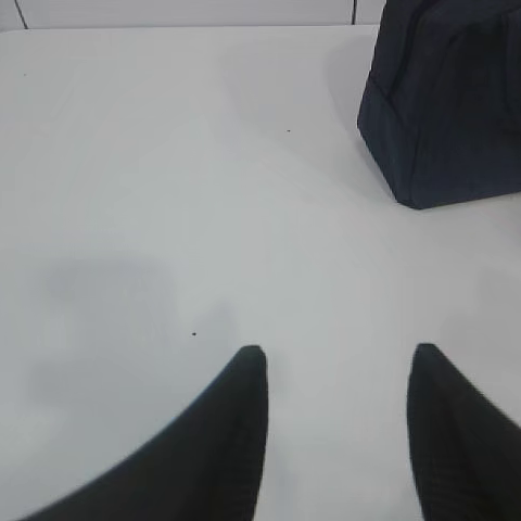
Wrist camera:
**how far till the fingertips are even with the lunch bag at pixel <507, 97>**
Around 27.4 cm.

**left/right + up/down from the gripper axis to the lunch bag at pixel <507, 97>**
11.8 cm right, 3.4 cm up.

